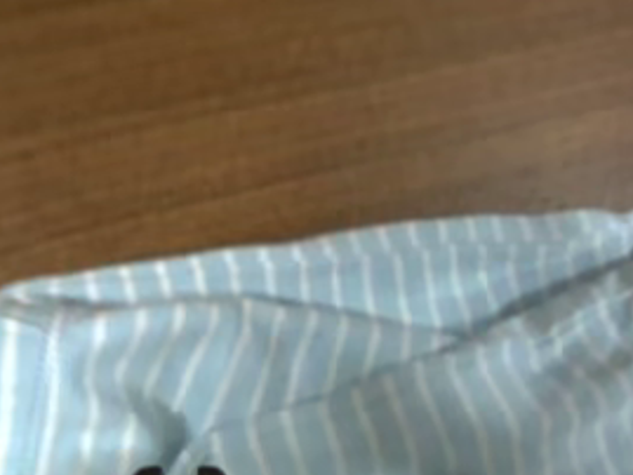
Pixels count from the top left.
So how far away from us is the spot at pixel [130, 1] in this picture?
Roughly 9 in.

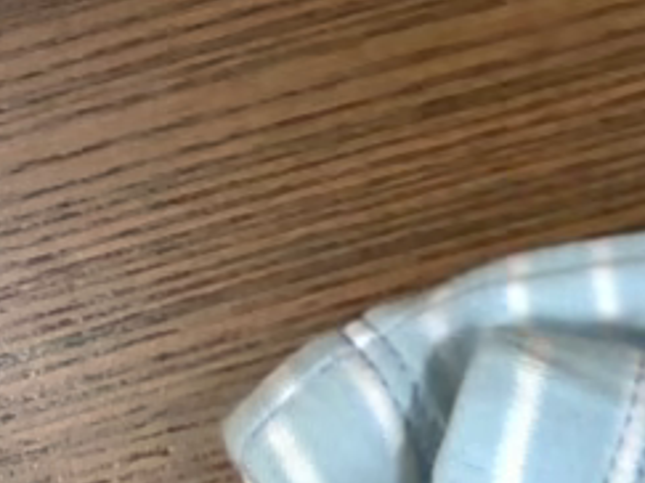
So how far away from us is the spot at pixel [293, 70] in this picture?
Roughly 4 in.

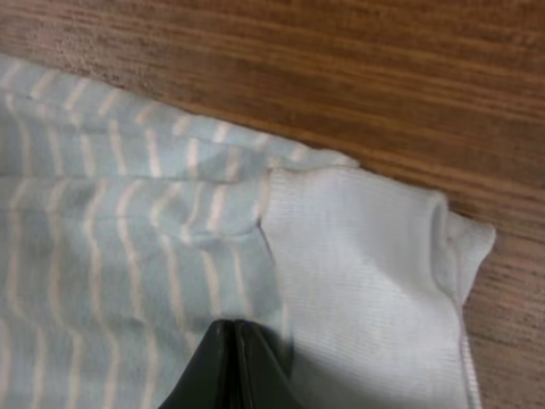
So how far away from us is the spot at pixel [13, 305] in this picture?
Roughly 4 in.

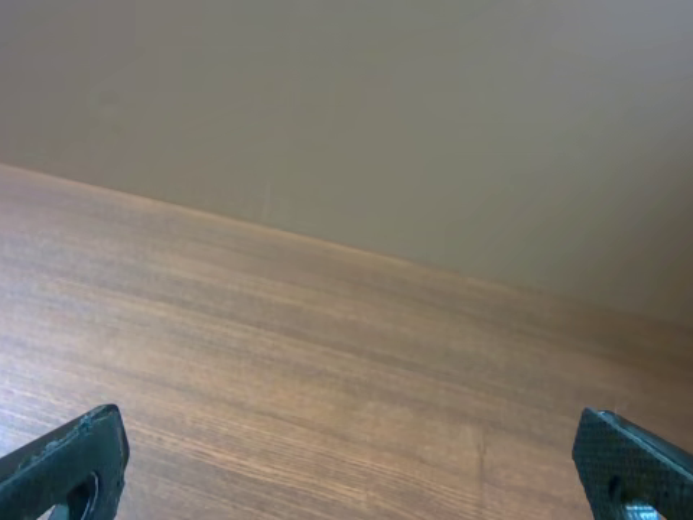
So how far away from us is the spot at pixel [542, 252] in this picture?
Roughly 23 in.

